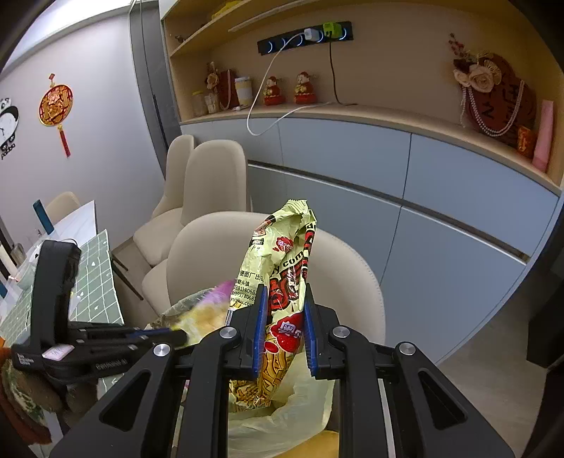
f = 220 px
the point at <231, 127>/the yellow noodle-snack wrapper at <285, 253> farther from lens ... the point at <231, 127>
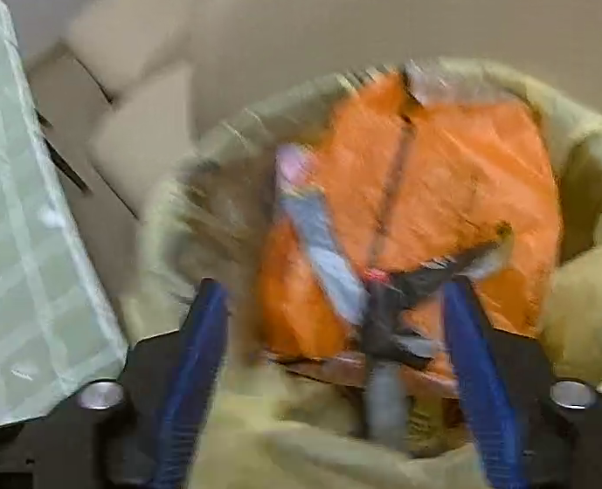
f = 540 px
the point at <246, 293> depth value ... 25.1 cm
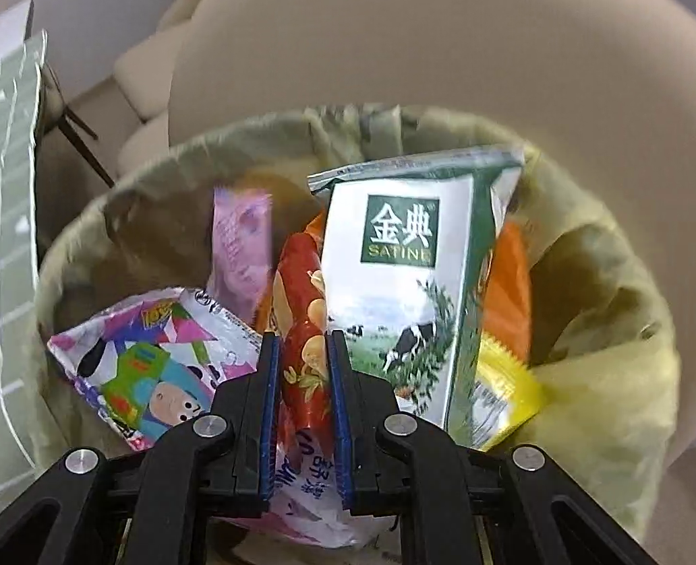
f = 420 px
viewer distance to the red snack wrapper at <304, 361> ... 11.3 cm
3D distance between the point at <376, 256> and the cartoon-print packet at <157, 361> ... 7.8 cm
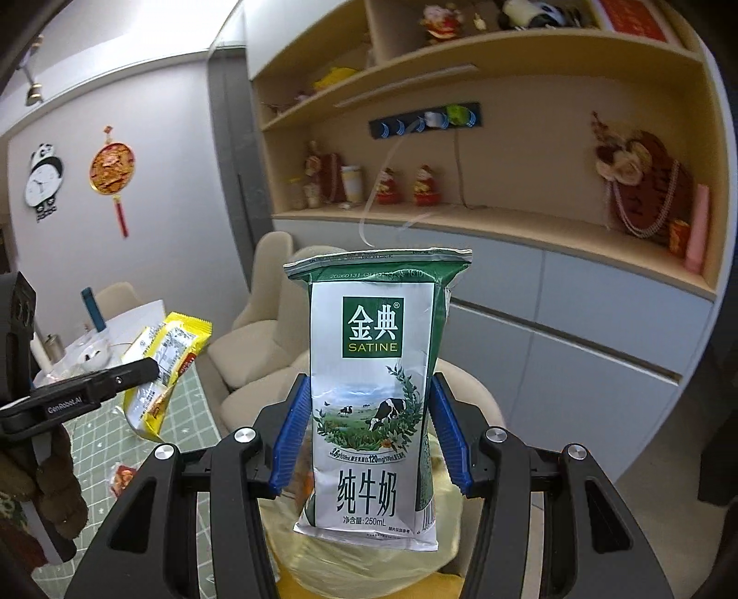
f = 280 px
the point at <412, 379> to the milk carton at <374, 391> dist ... 1.6 cm
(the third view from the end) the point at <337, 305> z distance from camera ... 22.3 cm
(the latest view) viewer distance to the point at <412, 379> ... 11.2 cm
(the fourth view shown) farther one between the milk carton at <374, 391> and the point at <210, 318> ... the point at <210, 318>
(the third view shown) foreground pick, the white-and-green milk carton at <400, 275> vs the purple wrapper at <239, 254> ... the white-and-green milk carton
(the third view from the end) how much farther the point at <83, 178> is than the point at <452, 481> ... 143.5 cm
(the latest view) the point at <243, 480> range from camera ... 5.8 cm
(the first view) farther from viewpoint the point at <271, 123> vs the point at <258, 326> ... the point at <271, 123>
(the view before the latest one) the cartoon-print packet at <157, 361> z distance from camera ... 12.1 cm
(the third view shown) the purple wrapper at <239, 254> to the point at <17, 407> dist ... 14.5 cm
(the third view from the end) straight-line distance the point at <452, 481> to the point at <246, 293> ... 13.7 cm
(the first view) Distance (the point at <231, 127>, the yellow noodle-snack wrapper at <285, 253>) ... 84.2 cm
